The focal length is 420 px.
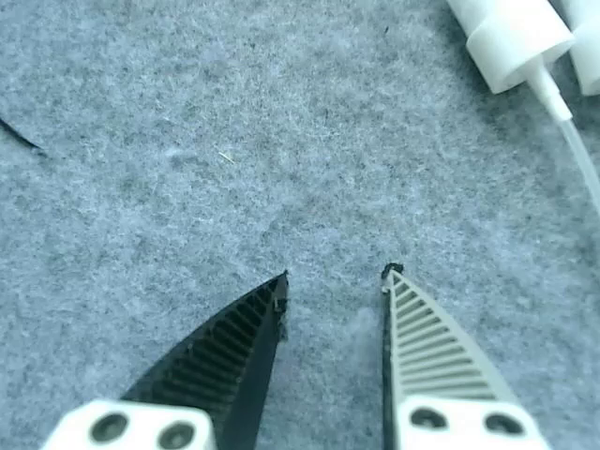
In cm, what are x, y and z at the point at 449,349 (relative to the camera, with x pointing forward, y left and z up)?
(9.5, -3.4, -2.8)

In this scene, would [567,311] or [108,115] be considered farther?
[108,115]

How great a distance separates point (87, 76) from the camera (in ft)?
0.49

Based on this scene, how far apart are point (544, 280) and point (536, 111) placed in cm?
5.1

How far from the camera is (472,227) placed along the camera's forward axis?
12.9cm

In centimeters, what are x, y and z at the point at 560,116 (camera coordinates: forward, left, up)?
(11.4, -7.0, 2.9)

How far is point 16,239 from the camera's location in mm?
149

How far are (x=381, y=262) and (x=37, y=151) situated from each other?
0.12 m

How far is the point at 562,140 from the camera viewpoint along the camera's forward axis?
0.419 feet

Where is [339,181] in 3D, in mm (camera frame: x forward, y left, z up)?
(135, -13, 14)

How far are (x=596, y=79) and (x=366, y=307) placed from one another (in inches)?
3.61

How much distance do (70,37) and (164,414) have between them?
0.451 feet

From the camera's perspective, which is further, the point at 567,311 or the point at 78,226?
the point at 78,226

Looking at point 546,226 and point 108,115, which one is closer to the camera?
point 546,226

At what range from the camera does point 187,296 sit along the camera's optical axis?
0.14m

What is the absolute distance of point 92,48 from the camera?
0.15 meters

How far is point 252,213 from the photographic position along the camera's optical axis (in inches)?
5.44

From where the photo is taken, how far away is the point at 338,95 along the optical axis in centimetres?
13.6

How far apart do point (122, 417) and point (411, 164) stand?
0.10m

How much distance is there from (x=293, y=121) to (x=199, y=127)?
0.03 meters

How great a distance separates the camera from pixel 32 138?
15.0 centimetres
